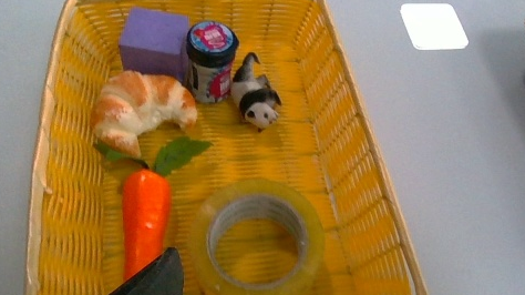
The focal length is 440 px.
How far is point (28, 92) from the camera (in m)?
0.464
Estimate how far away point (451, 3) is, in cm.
65.8
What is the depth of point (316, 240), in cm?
36.1
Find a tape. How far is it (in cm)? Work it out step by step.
Location: (250, 199)
Edge pixels: (196, 265), (322, 230)
Size in pixels = sqrt((322 - 196)^2 + (265 - 230)^2) = 131 px
Actual size: about 10.3 cm
Depth = focal length * actual size / size in pixels = 440 * 10.3 / 131 = 34.6 cm
